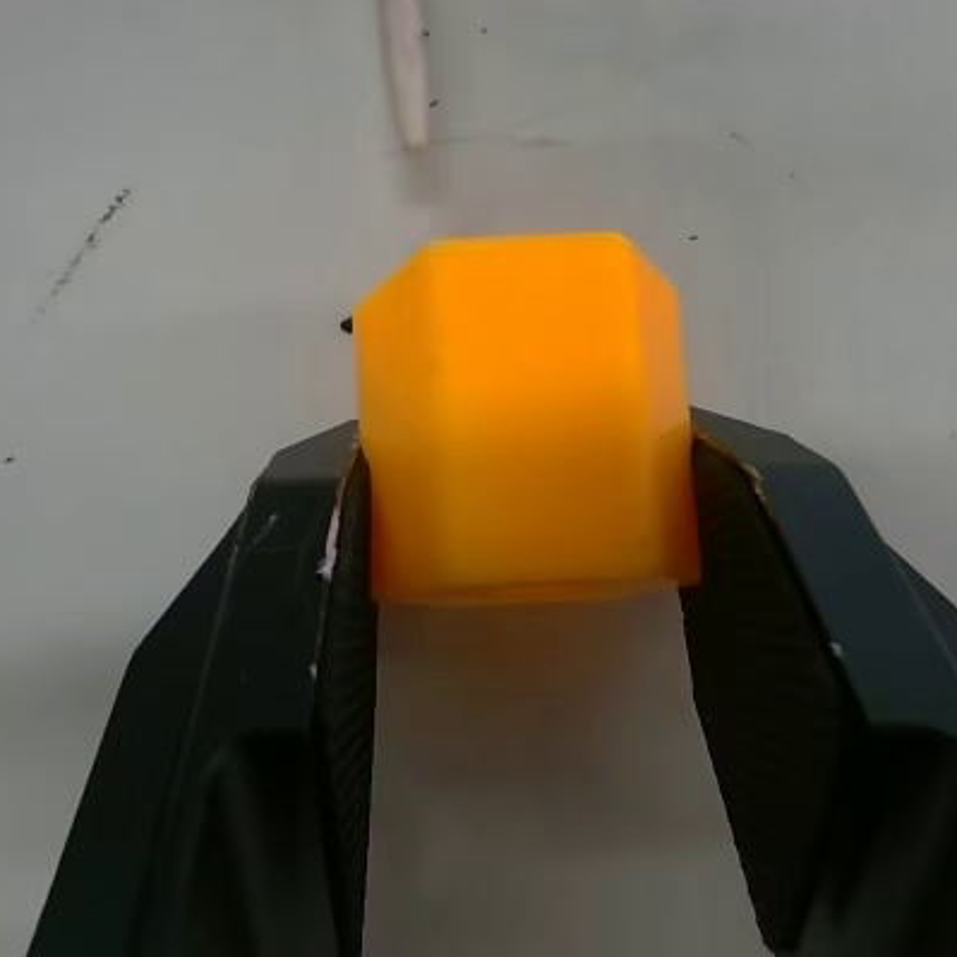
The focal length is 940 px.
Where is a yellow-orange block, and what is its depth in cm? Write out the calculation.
Position in the image: (521, 358)
Endpoints: (514, 237), (535, 599)
Size in pixels = √((535 − 514)² + (599 − 237)²) = 363 px
Real size ≈ 3.2 cm
Distance = focal length × real size ÷ size in pixels = 940 × 3.2 ÷ 363 = 8.3 cm
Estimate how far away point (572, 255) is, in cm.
8.4
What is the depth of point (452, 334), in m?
0.082
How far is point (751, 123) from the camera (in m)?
0.116
